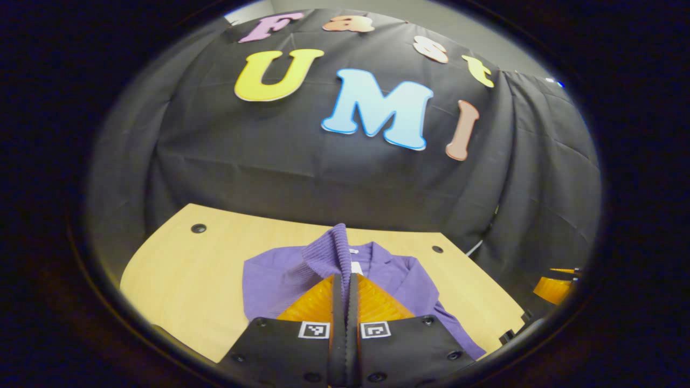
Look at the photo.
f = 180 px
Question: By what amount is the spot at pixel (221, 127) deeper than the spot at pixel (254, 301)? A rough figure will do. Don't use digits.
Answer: twenty-nine centimetres

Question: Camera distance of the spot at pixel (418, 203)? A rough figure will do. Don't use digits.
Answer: sixty-five centimetres

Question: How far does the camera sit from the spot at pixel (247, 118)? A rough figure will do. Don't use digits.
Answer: fifty-two centimetres

